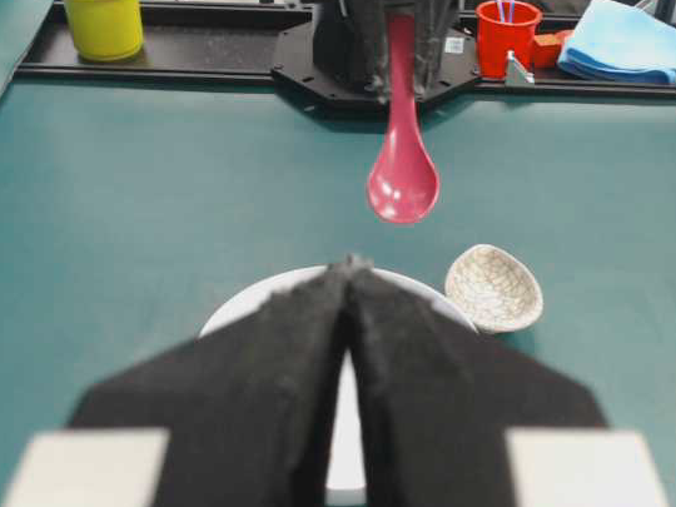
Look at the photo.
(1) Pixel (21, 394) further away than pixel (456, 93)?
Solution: no
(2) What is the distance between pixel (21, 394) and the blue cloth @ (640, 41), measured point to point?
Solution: About 71.1 cm, straight-line.
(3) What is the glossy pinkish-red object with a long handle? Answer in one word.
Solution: Spoon
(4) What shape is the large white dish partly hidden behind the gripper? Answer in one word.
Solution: Round
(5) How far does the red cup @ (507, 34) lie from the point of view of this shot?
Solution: It's roughly 79.4 cm from the lens.
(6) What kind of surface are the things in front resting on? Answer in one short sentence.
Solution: They are on a smooth, dark green tabletop.
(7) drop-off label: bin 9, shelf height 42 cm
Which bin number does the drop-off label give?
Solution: The label gives bin 9.
